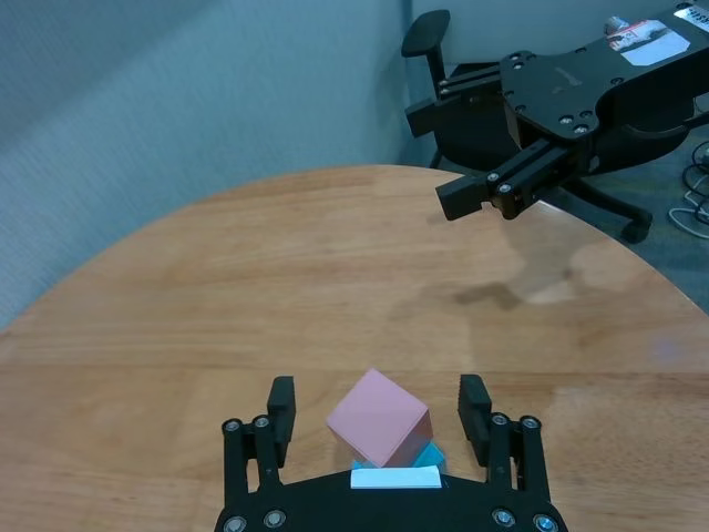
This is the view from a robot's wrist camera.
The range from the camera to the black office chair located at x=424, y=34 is 40in.
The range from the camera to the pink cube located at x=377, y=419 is 7in.
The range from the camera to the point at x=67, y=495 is 11in.
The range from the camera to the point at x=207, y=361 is 13in.
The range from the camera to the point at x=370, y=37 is 40in.
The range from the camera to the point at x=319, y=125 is 34in.
